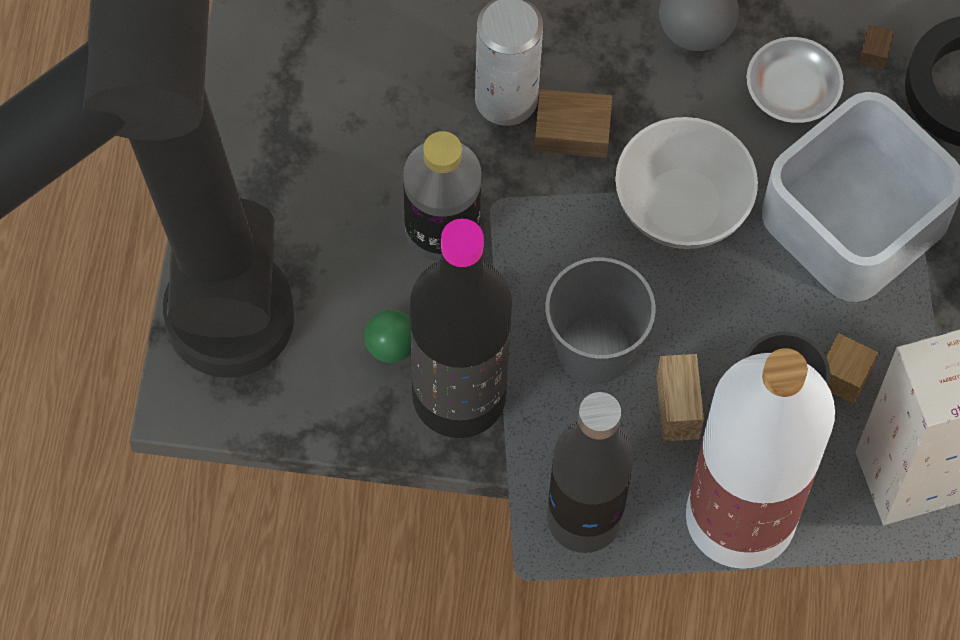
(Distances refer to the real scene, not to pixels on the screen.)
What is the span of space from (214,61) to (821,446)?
26.66 inches

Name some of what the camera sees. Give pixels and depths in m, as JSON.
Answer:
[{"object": "bowl", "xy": [686, 182], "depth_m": 2.331}]

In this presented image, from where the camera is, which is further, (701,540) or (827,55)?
(827,55)

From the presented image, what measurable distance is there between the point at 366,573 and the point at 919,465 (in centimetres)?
115.5

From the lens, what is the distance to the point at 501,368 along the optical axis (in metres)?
2.15

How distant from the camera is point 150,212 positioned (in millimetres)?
3315

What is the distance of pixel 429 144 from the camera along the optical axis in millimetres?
2183

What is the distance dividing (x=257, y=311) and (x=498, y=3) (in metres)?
0.32

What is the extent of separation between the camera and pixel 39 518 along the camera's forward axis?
10.381 feet

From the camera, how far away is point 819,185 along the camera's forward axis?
7.652ft

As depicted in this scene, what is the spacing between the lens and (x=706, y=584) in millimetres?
3145

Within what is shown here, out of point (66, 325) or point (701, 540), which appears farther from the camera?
point (66, 325)

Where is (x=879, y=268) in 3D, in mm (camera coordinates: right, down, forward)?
(320, -41, 2240)

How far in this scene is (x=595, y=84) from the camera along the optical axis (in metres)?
2.37

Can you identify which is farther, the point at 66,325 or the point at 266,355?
the point at 66,325

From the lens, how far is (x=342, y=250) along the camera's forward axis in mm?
2307

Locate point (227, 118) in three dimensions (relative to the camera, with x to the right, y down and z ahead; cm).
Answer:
(-21.2, -16.9, 235.3)
